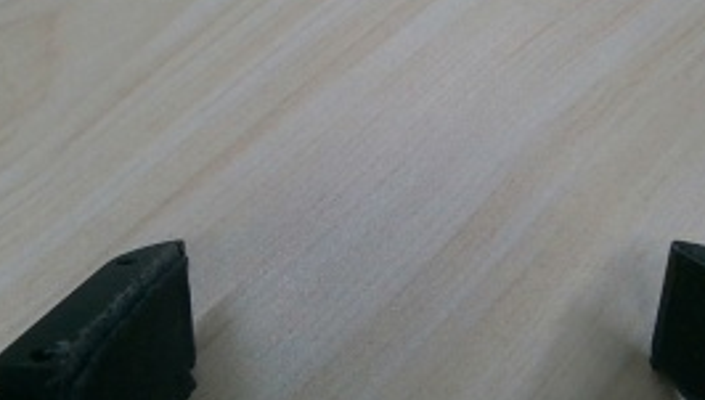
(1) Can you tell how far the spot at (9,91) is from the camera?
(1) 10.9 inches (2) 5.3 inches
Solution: (2) 5.3 inches
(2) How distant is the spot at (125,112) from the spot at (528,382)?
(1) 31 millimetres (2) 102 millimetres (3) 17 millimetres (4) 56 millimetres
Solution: (2) 102 millimetres
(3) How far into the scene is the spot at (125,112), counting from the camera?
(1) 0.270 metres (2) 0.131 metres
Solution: (2) 0.131 metres
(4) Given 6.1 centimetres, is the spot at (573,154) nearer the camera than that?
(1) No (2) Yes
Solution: (1) No
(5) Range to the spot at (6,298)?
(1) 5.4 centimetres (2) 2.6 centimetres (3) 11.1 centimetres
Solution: (3) 11.1 centimetres
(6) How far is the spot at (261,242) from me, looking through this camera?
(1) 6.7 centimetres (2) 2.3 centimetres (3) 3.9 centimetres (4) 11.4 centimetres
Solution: (4) 11.4 centimetres
